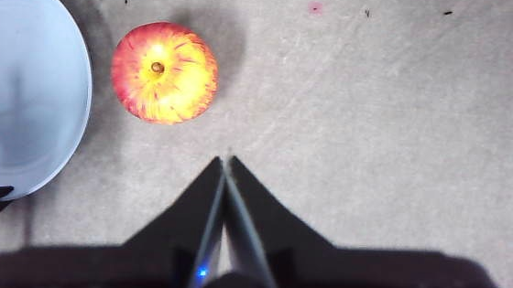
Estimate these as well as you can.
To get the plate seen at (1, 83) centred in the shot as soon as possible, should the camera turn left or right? left
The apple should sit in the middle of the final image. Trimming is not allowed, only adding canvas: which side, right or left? left
